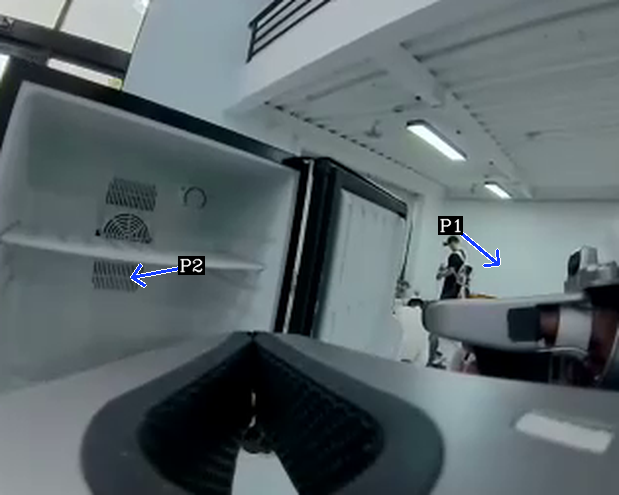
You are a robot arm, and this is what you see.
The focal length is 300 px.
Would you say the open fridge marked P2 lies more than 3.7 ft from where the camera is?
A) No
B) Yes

A

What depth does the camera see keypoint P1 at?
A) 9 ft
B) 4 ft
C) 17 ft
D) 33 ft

C

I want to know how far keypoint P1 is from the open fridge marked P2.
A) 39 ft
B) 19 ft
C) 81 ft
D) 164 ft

B

